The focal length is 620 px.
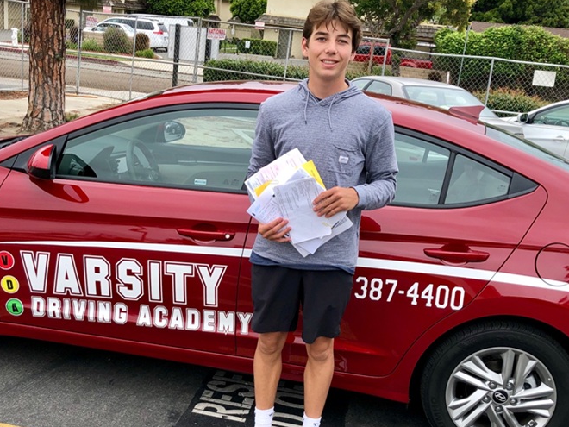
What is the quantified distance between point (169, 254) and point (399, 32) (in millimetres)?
28143

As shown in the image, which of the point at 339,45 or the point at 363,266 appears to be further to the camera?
the point at 363,266

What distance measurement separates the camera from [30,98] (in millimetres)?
9465

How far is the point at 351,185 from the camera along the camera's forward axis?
92.6 inches

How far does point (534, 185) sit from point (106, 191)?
6.50 feet

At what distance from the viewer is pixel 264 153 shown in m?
2.41

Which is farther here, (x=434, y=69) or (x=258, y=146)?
(x=434, y=69)

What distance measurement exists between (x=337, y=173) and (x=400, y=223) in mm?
535

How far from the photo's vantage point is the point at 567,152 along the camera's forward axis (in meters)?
8.12

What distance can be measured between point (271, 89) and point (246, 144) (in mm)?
344

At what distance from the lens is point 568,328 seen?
2.56 metres

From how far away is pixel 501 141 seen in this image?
291 centimetres

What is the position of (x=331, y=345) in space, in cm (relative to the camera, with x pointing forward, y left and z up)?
(257, -20, -55)

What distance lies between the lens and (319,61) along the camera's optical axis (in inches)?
90.3

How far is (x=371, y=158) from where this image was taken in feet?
7.77

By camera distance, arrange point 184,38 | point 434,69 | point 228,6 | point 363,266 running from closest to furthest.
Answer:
1. point 363,266
2. point 184,38
3. point 434,69
4. point 228,6

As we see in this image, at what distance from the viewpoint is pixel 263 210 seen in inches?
90.1

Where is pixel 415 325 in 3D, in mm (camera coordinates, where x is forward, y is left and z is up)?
(2715, -573, -492)

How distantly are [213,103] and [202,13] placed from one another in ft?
172

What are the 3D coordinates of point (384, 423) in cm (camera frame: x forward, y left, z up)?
(307, -50, -105)

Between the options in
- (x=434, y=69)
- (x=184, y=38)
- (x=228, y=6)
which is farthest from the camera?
(x=228, y=6)

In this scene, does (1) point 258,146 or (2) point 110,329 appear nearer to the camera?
(1) point 258,146

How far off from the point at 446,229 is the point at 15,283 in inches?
83.4
